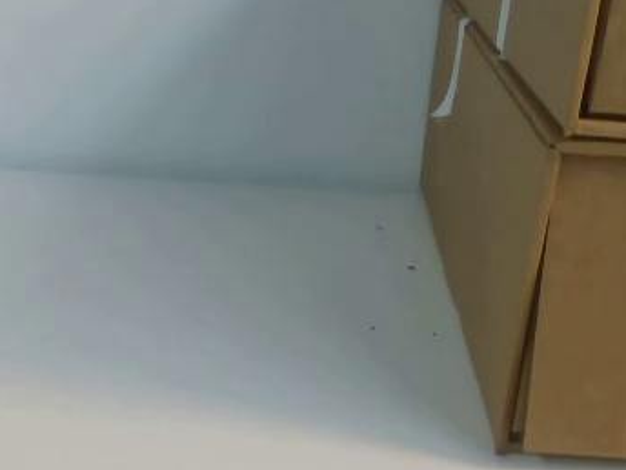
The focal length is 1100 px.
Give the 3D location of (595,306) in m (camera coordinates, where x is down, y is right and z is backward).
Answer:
(0.027, 0.107, -0.420)

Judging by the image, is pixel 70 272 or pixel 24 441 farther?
pixel 70 272

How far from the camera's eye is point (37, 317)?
0.544 m

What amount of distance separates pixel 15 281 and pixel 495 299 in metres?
0.256

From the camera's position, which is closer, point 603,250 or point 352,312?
point 603,250

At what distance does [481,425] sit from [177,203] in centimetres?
28.6

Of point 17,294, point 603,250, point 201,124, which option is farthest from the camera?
point 201,124

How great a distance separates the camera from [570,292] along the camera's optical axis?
16.47 inches

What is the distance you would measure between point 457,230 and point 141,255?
17.7cm

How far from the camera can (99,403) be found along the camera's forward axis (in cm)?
47.6

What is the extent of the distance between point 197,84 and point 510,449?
345 mm

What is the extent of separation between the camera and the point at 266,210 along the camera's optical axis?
696 mm

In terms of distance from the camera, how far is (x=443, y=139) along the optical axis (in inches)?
25.40

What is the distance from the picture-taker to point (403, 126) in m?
0.721

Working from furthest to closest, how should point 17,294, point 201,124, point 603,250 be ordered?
1. point 201,124
2. point 17,294
3. point 603,250

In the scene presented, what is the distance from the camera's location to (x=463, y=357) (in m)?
0.535

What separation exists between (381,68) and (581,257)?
317 millimetres

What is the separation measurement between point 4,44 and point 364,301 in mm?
290

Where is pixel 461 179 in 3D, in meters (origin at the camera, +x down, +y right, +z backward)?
(-0.029, 0.078, -0.578)

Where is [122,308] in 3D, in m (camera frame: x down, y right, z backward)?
(0.037, -0.097, -0.559)

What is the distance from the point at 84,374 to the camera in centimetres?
49.8

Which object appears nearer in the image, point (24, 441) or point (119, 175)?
point (24, 441)

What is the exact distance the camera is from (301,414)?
47.9cm
